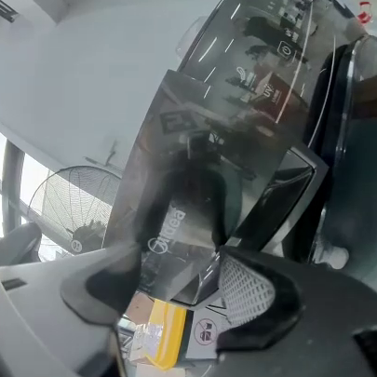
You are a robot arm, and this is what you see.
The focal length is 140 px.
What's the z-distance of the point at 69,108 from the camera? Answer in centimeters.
about 68.8 cm
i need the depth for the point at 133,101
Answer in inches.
about 28.8 in
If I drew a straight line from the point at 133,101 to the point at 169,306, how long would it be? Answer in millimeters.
about 1123 mm
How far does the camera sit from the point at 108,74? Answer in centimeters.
about 66.3 cm
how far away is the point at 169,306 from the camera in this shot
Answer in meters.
about 0.548 m
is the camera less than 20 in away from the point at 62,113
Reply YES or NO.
NO
